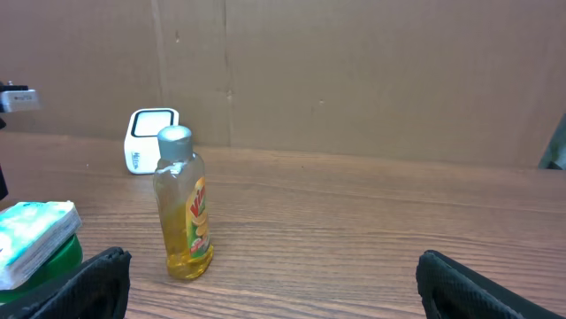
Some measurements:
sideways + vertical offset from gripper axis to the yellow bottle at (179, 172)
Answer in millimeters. 96 to the left, then 53 down
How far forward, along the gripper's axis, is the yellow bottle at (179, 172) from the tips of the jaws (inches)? 6.6
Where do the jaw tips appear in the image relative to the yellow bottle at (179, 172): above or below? below
